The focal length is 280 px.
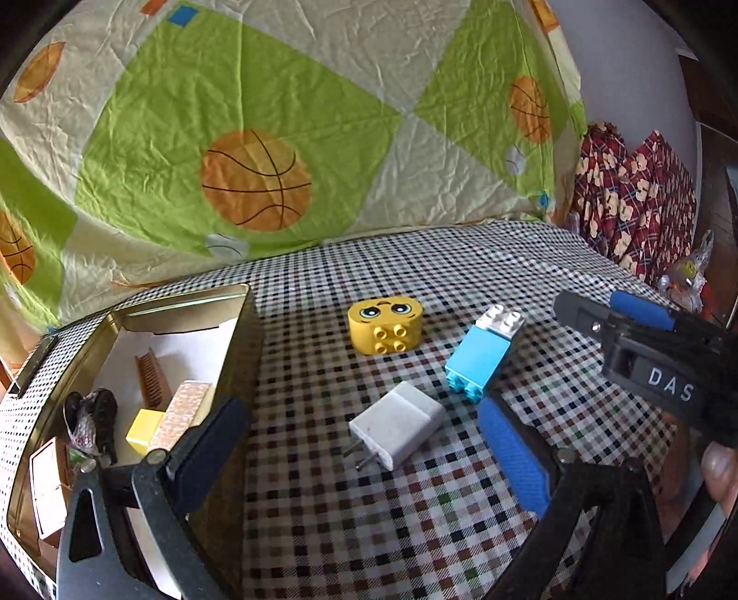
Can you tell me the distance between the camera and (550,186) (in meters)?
0.479

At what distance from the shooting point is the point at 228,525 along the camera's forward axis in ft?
0.339

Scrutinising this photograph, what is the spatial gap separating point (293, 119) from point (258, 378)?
1.093 ft

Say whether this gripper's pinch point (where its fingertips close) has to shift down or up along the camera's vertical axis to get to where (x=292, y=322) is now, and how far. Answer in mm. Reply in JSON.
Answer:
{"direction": "up", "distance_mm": 27}

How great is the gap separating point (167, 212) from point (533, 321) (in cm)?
48.9

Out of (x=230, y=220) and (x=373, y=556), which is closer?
(x=373, y=556)

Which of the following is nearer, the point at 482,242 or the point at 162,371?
the point at 162,371

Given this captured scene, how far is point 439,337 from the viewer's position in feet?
0.816

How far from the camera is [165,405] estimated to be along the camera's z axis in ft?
0.557

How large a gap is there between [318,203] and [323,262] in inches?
3.55

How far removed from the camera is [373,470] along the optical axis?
0.150 m

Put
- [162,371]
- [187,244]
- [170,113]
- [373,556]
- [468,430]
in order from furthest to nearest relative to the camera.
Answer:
[187,244] → [170,113] → [162,371] → [468,430] → [373,556]

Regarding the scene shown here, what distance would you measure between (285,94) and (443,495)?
0.455 metres

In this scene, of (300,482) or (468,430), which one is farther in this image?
(468,430)

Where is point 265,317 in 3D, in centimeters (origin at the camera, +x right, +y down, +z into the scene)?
(-10.4, 0.2, 29.6)

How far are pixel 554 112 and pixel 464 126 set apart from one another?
1.034ft

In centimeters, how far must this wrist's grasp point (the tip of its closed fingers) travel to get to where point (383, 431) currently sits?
3.9

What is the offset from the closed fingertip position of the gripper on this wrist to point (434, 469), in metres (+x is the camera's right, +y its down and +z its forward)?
(0.044, 0.057, 0.016)

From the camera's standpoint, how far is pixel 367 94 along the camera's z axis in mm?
320

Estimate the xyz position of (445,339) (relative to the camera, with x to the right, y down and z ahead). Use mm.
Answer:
(76, 22, 246)

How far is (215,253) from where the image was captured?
39.5 cm

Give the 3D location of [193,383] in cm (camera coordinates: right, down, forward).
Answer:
(-10.5, 4.2, 15.1)

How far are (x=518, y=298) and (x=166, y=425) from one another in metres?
0.348

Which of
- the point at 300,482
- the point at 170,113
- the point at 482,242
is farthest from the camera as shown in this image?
the point at 482,242

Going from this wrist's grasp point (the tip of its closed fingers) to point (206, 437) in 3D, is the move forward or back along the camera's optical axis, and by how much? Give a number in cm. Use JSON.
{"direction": "back", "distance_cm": 5.4}

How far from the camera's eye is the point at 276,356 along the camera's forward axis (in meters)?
0.242

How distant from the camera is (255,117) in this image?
29.1 cm
